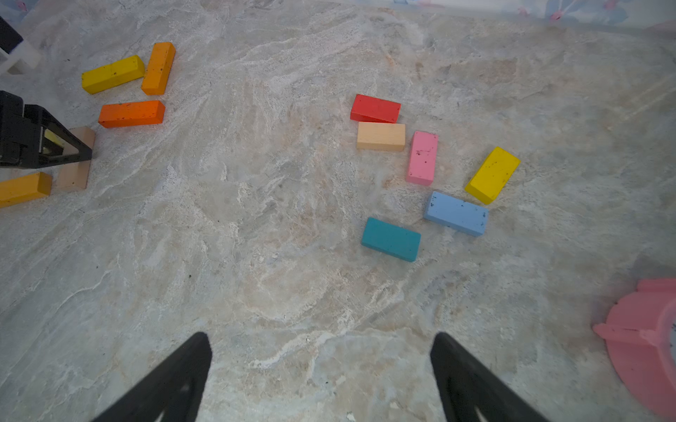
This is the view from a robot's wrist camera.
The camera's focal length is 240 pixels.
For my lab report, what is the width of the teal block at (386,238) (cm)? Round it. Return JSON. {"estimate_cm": 3}
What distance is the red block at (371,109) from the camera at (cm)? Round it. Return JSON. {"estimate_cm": 32}
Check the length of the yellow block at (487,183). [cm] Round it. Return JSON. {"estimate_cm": 7}
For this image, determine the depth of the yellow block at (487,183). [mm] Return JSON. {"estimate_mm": 273}
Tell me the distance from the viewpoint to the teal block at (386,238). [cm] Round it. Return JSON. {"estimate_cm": 26}
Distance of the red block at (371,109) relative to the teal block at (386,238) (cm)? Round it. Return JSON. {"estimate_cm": 16}
